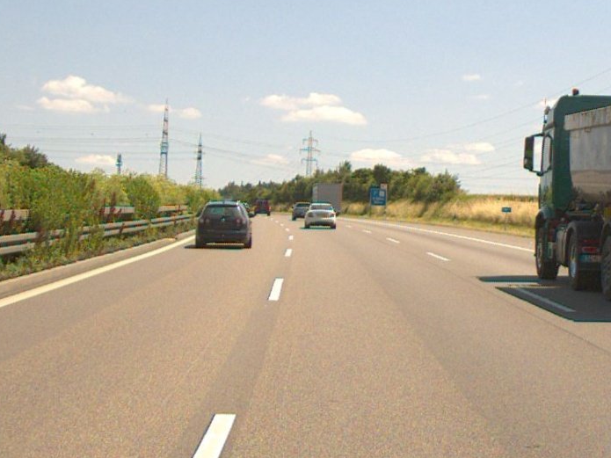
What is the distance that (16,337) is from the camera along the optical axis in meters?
15.7

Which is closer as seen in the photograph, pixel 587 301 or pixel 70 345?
pixel 70 345

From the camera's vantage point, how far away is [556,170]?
2871 centimetres

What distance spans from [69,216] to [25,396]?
2078 centimetres

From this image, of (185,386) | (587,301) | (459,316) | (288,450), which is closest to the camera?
(288,450)

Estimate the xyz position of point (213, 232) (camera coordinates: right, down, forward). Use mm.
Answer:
(-2814, 110, 43713)

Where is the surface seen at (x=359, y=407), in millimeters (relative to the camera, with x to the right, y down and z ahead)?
(397, 1259, 10528)

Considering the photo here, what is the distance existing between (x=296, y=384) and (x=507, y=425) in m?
2.50

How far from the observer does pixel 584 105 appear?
28.3 meters

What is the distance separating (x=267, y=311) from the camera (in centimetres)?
1939

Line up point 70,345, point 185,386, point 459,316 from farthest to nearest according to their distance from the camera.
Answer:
point 459,316 → point 70,345 → point 185,386

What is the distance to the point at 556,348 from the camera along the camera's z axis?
1490 centimetres

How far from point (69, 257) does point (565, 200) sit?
1045 cm

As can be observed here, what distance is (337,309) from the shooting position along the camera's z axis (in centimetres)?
1977

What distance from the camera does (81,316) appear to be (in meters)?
18.3

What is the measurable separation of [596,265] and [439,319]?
7000 mm

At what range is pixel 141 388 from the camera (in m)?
11.6

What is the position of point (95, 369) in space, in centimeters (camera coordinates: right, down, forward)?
(-187, 119, 1279)

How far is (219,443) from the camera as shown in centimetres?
901

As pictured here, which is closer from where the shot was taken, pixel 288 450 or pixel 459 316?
pixel 288 450

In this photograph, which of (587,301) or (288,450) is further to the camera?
(587,301)

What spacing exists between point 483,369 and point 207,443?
177 inches

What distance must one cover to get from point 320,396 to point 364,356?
9.51 ft
